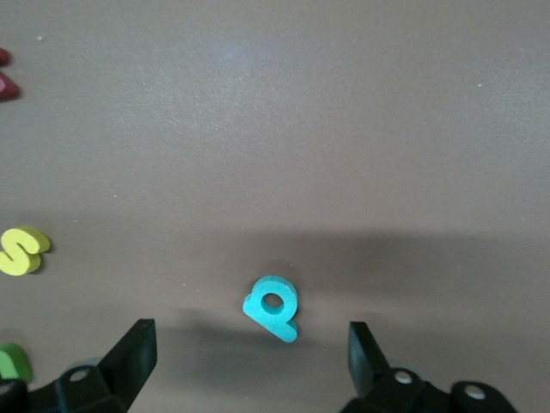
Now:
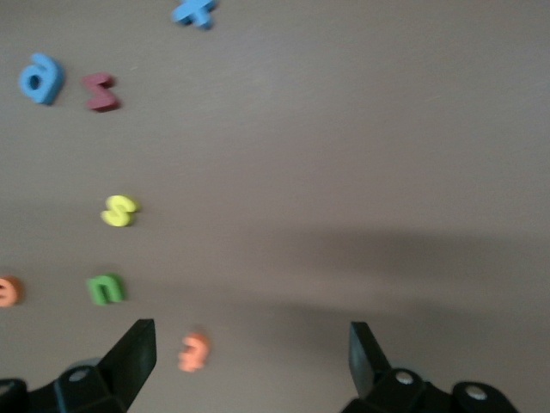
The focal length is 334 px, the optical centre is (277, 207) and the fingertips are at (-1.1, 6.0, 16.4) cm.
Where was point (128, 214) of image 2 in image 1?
[33, 257]
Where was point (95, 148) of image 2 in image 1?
out of view
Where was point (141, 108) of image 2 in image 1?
[52, 99]
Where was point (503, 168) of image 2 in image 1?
out of view
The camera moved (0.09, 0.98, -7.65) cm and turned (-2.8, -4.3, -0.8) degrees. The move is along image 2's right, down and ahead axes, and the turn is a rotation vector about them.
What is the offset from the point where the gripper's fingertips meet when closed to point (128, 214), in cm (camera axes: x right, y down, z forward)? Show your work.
In image 1: (33, 257)
Lens distortion: small
With the camera's turn undone = (33, 257) rotated by (2.8, 4.3, 0.8) degrees = (70, 235)
Shift in x = 70 − 128 = -58 px
Pixels from centre = 70 − 277 = -207 px
Depth = (focal length × move right − pixels from centre × move ahead) / shift = (334 × 0.09 − (-207) × (-7.65)) / (-58) = (30.06 − 1583.55) / (-58) = -1553.49 / (-58) = 26.8 cm
Right of the camera = (x − centre x) × depth / focal length = (128 − 277) × 26.8 / 334 = -12.0 cm
Down from the camera = (y − centre y) × depth / focal length = (214 − 207) × 26.8 / 334 = 0.6 cm
Offset = (right, down, depth) − fingertips = (-12.0, 0.6, 26.8) − (-1.1, 6.0, 16.4) = (-10.9, -5.4, 10.4) cm
Between the fingers? no
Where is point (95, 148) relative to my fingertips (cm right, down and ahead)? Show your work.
In image 1: out of view, so can't triangulate
Estimated depth ≈ 26.0 cm
Right of the camera ≈ -14.3 cm
Down from the camera ≈ -4.7 cm
Offset = (right, down, depth) − fingertips = (-14.3, -4.7, 26.0) − (-1.1, 6.0, 16.4) = (-13.2, -10.7, 9.6) cm
Between the fingers? no
